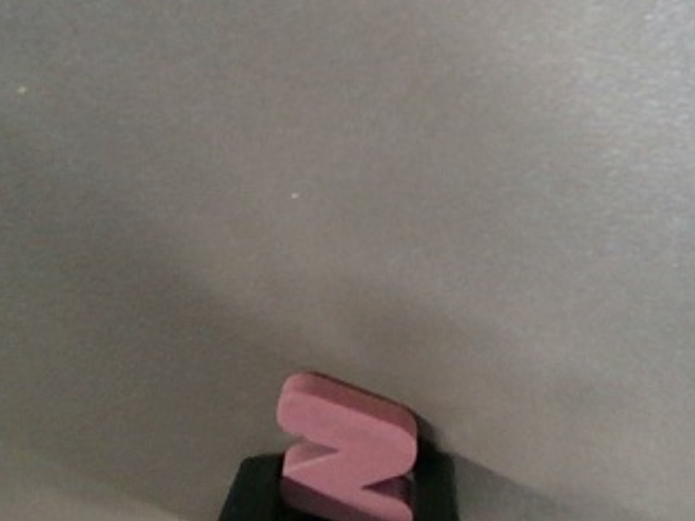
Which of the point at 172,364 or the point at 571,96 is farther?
the point at 172,364

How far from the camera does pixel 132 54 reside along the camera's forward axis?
14.3 centimetres

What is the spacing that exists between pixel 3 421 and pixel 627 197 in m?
0.12

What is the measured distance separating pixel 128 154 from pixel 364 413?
0.196 feet

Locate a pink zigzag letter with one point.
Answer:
(344, 461)

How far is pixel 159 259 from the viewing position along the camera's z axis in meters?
0.15

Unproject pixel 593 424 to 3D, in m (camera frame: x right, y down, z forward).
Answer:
(0.044, 0.029, 0.155)

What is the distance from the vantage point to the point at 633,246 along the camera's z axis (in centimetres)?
14.4

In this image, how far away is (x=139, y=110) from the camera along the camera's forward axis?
0.14 metres

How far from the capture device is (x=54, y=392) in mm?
162

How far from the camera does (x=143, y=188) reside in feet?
0.49

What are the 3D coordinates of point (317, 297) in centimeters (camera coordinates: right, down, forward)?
(-0.5, 0.6, 15.2)

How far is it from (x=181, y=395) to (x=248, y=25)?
6.7 centimetres

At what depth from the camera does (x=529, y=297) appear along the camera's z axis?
149 mm

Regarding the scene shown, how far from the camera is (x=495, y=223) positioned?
145mm

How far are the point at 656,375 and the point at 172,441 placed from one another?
3.46 inches
